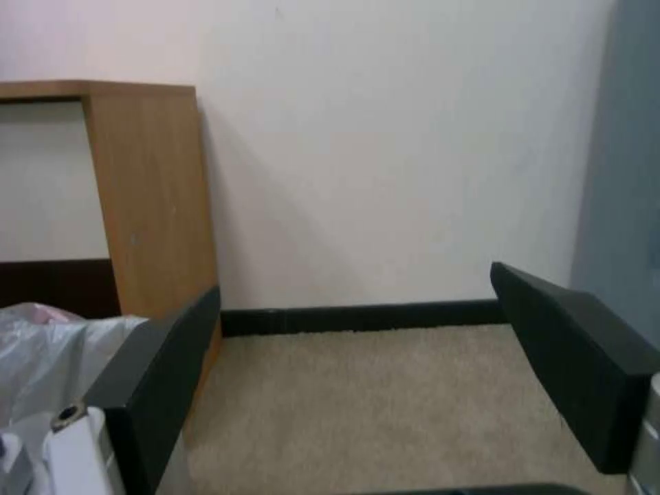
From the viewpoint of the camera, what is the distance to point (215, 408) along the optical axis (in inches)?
24.50

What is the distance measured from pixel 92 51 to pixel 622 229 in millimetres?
1057

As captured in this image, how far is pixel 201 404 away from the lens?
63.3cm

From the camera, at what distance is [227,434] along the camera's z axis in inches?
22.61

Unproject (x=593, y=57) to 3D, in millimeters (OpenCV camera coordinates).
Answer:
(523, -284, 656)

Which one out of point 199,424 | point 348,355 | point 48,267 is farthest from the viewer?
point 348,355

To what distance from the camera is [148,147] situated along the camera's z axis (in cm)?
49.2

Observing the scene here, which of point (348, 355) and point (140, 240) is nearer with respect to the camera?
point (140, 240)

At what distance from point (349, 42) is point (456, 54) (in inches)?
8.42

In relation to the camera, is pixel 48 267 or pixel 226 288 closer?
pixel 48 267

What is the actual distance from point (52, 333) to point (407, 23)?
657 mm

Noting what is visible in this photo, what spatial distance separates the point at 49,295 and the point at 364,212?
552 mm

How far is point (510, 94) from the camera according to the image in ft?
2.222

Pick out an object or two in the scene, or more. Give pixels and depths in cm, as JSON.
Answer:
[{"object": "bag", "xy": [49, 344], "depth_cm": 28.7}]

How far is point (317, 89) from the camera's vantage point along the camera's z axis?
26.73 inches

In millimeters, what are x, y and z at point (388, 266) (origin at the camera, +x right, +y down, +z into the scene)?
(134, 32, 776)

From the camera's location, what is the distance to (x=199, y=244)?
67.3 cm

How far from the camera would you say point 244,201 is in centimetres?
73.8
